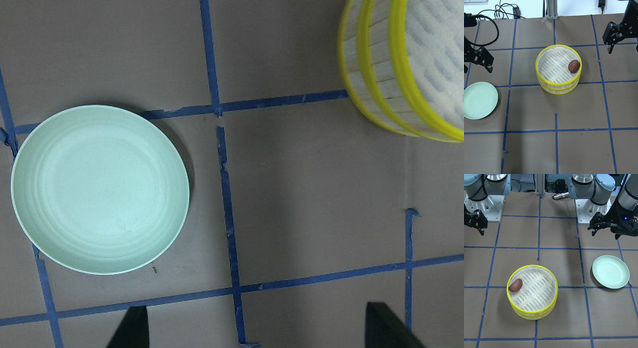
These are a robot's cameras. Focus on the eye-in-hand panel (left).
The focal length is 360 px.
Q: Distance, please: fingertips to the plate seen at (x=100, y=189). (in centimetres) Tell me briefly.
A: Around 32.7 cm, I'd say.
